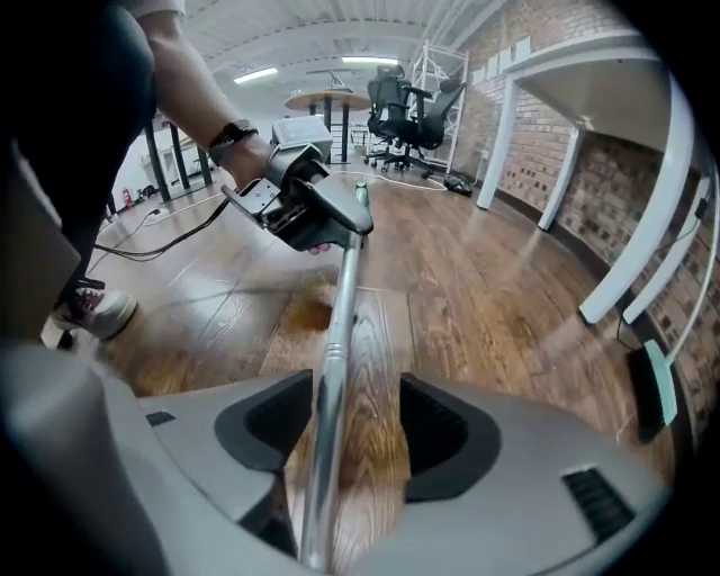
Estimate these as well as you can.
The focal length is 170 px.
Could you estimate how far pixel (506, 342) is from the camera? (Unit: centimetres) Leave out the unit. 18.0
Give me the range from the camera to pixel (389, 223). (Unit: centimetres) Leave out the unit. 42.3
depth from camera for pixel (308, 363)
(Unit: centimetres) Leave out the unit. 15.6
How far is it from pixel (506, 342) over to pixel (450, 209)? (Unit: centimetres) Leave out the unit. 57.9
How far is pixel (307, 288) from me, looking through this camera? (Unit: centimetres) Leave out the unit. 23.4
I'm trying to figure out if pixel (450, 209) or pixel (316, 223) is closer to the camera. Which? pixel (316, 223)
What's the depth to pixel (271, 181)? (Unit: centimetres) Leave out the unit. 15.5
